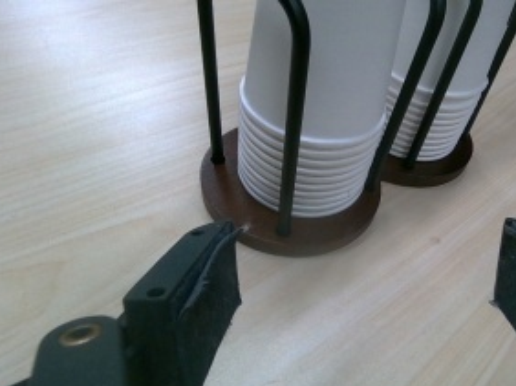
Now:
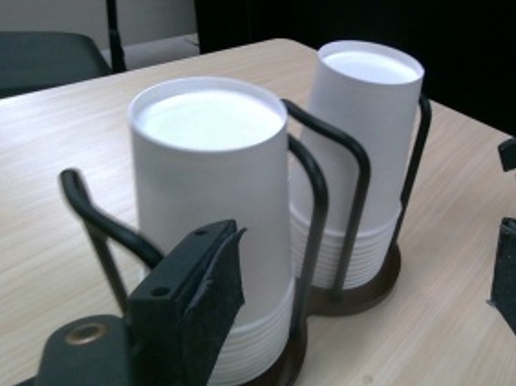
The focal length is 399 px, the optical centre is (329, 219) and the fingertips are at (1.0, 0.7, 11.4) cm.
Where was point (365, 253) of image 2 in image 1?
[448, 119]
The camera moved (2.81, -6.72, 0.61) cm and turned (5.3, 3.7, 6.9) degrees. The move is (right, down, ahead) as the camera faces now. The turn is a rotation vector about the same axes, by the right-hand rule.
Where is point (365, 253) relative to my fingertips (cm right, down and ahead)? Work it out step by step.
In image 1: (448, 119)
Lens distortion: small
Corrected for the turn = (448, 119) rotated by (-5.3, -3.7, -6.9) degrees = (408, 147)
Disparity in y = 147 - 253 = -106 px
Pixels from centre = 147 - 219 = -72 px
Depth = (focal length * move down - pixels from centre * move ahead) / disparity = (399 * (-6.72) - (-72) * 0.61) / (-106) = (-2681.28 - (-43.92)) / (-106) = -2637.36 / (-106) = 24.9 cm
Right of the camera = (x - centre x) * depth / focal length = (365 - 329) * 24.9 / 399 = 2.2 cm
Down from the camera = (y - centre y) * depth / focal length = (253 - 219) * 24.9 / 399 = 2.1 cm
From the fingertips = (right, down, depth) - fingertips = (2.2, 2.1, 24.9) - (1.0, 0.7, 11.4) = (1.2, 1.4, 13.5) cm
Between the fingers? no
